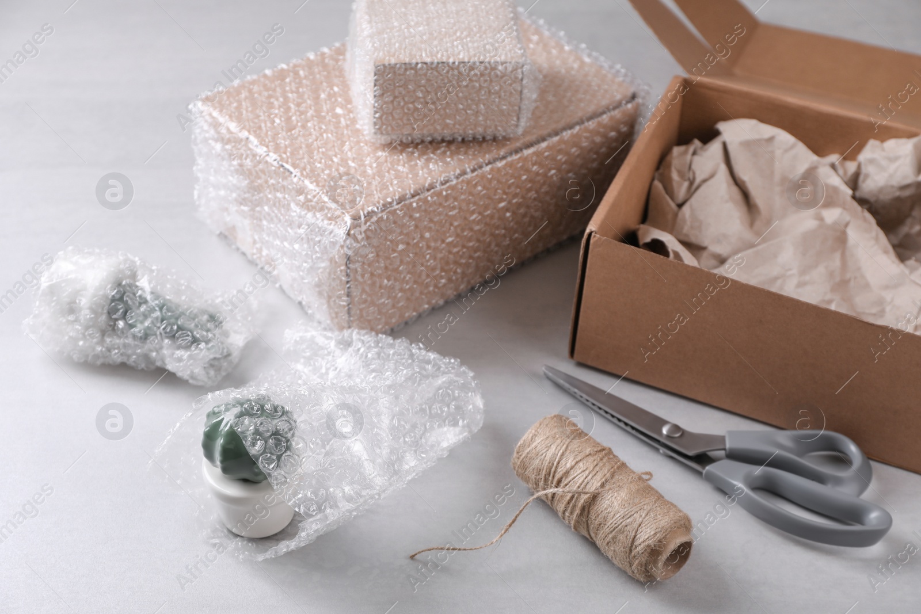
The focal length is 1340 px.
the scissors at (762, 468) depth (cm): 72
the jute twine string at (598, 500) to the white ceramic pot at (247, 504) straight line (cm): 18
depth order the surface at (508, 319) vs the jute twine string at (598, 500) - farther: surface at (508, 319)
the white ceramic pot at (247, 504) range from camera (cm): 68
